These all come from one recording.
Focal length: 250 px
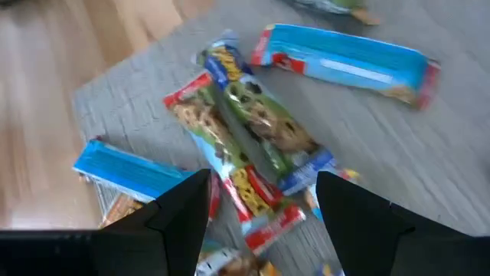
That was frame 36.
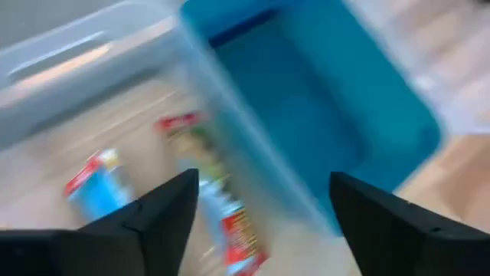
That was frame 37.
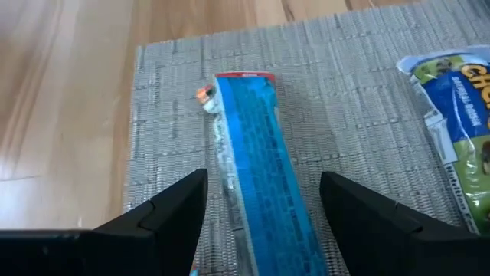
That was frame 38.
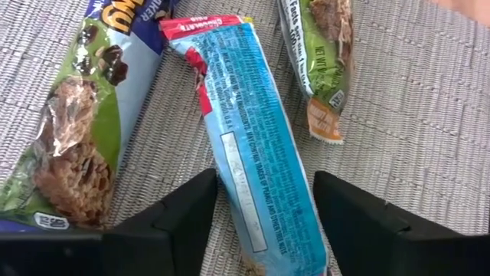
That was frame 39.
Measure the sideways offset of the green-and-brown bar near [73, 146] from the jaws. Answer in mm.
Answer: Around 71 millimetres to the left.
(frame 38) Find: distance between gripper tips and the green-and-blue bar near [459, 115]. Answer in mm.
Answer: Close to 84 millimetres.
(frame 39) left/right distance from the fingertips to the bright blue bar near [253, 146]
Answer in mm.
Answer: It's 8 millimetres to the left.
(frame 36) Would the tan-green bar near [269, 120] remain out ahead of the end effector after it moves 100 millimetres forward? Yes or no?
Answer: no
